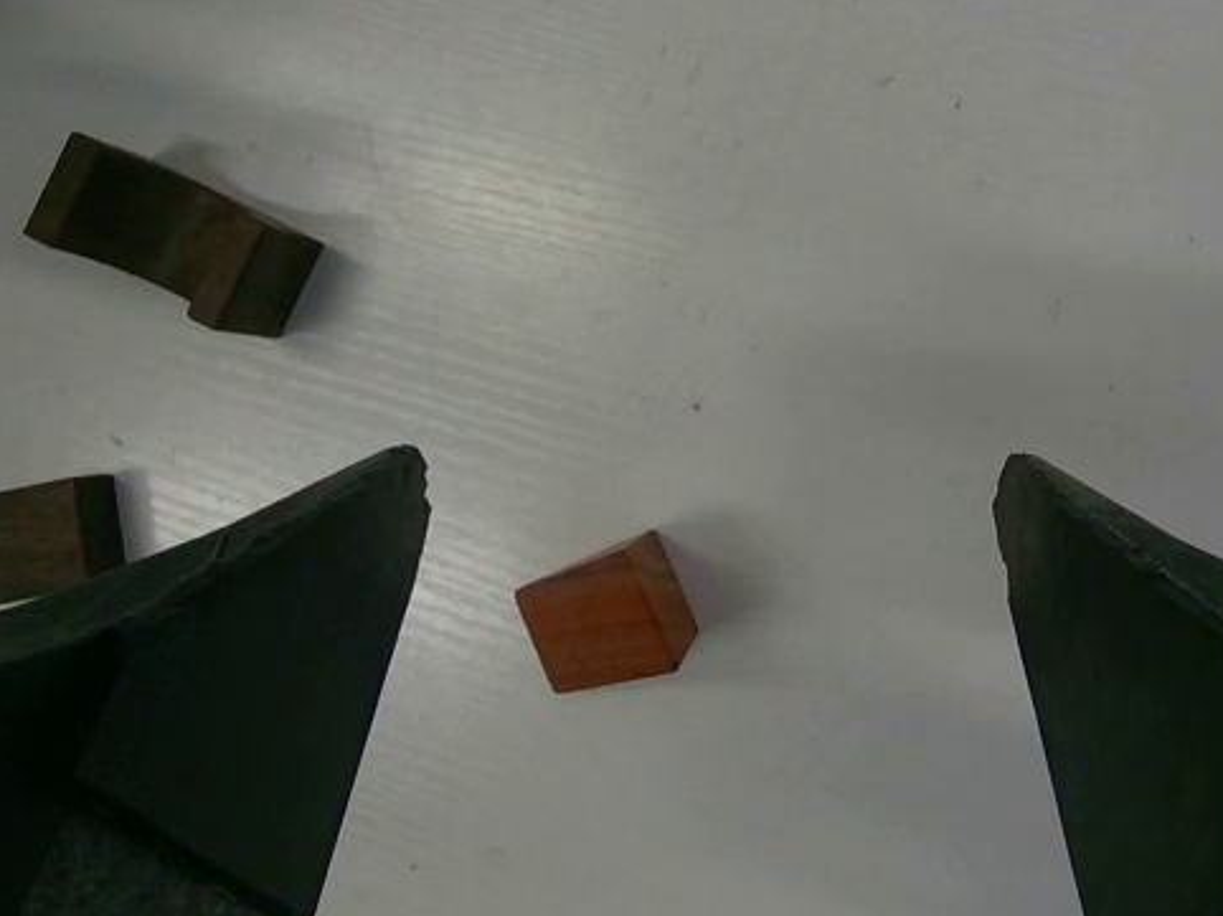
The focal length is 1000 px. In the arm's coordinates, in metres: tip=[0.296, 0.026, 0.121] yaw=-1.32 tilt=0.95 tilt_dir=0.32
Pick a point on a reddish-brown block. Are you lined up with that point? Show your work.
Reddish-brown block: pixel (607, 620)
Going straight down, the gripper lands at: (766, 454)
Gap right in the picture ≈ -0.035 m
Gap up in the picture ≈ -0.039 m
Picture right, in the arm's axes = (cos(yaw), sin(yaw)) = (cos(-1.32), sin(-1.32)) = (0.248, -0.969)
Picture up, in the arm's axes = (-sin(yaw), cos(yaw)) = (0.969, 0.248)
Move = gap right × picture right + gap up × picture up = -0.035 × (0.248, -0.969) + (-0.039) × (0.969, 0.248) = (-0.046, 0.024) m
New position = tip + move = (0.296, 0.026) + (-0.046, 0.024) = (0.250, 0.050) m
Length of the move = √((-0.046)² + 0.024²) = 0.052 m
Lined up (within 0.02 m)? 0.052 ≥ 0.02, so no
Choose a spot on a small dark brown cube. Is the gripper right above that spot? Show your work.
Small dark brown cube: pixel (49, 534)
Going straight down, the gripper lands at: (766, 454)
Gap right in the picture ≈ -0.189 m
Gap up in the picture ≈ -0.023 m
Picture right, in the arm's axes = (cos(yaw), sin(yaw)) = (cos(-1.32), sin(-1.32)) = (0.248, -0.969)
Picture up, in the arm's axes = (-sin(yaw), cos(yaw)) = (0.969, 0.248)
Move = gap right × picture right + gap up × picture up = -0.189 × (0.248, -0.969) + (-0.023) × (0.969, 0.248) = (-0.069, 0.177) m
New position = tip + move = (0.296, 0.026) + (-0.069, 0.177) = (0.227, 0.203) m
Length of the move = √((-0.069)² + 0.177²) = 0.190 m
Lined up (within 0.02 m)? 0.190 ≥ 0.02, so no
